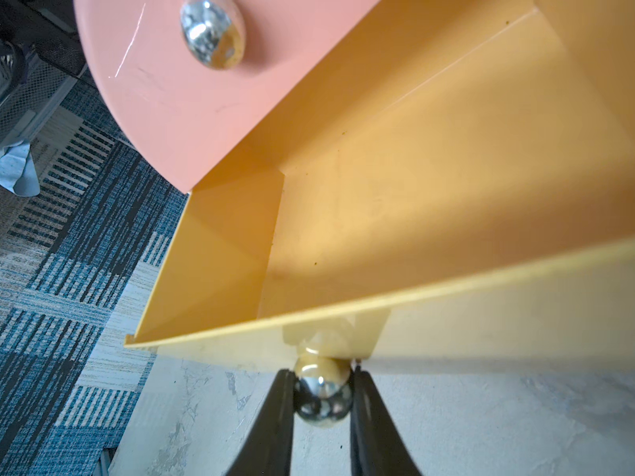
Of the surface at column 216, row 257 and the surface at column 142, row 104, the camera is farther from the surface at column 216, row 257.
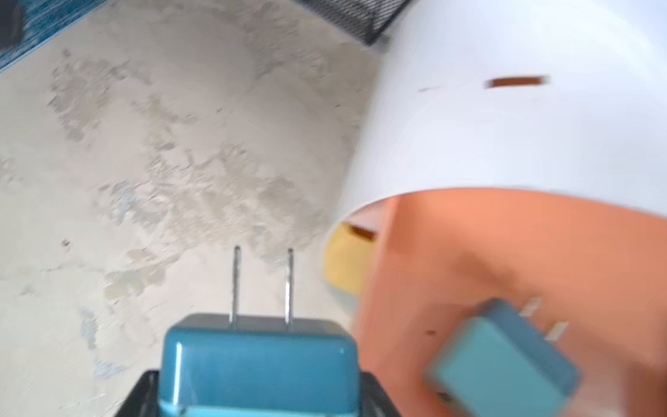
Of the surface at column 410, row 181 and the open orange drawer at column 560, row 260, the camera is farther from the open orange drawer at column 560, row 260.
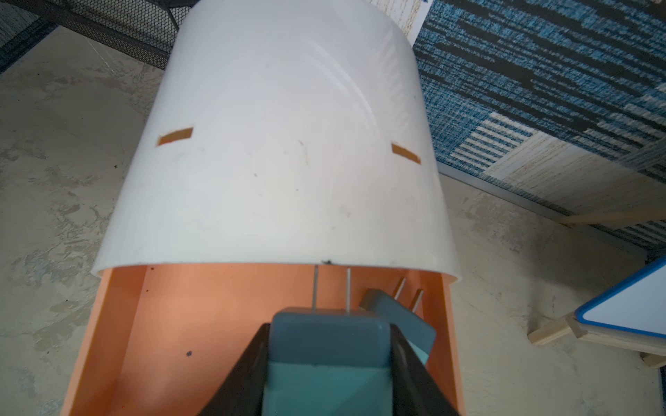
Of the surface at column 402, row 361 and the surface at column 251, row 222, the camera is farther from the surface at column 251, row 222.
